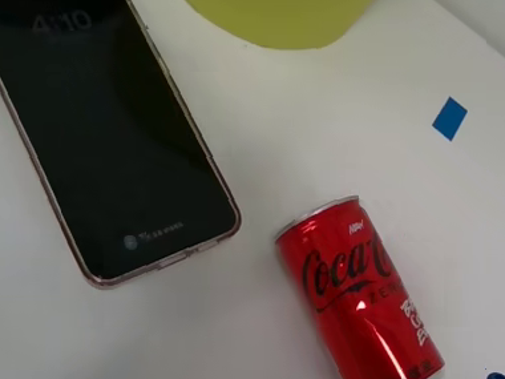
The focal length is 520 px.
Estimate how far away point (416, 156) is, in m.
0.371
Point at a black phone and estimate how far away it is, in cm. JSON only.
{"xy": [122, 166], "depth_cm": 24.8}
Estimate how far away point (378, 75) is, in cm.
38.4
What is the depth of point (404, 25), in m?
0.413
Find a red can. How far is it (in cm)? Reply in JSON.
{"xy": [351, 287], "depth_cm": 25.9}
